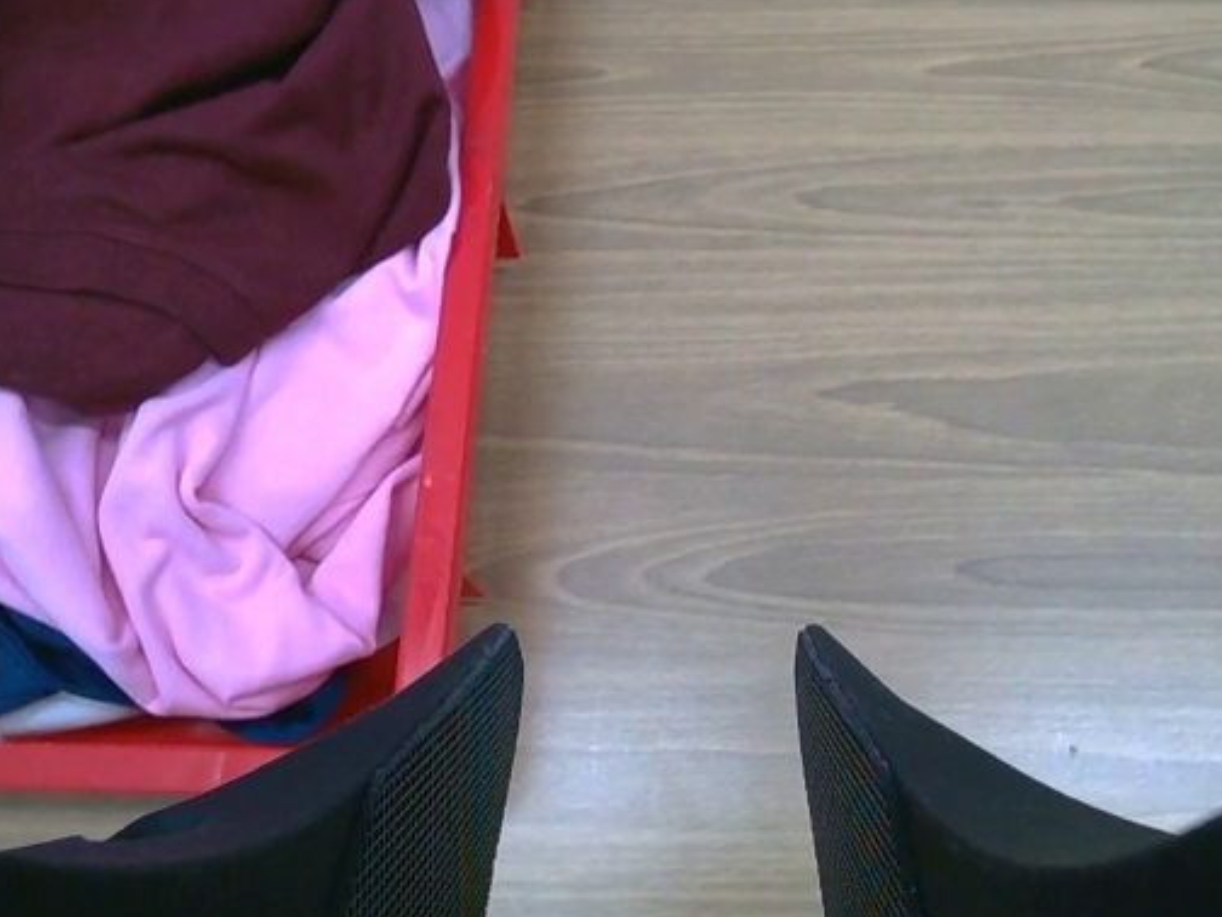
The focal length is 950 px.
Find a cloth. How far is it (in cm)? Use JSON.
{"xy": [214, 537], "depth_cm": 29.2}
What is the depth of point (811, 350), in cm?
38.9
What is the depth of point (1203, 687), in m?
0.345
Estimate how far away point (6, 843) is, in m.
0.336
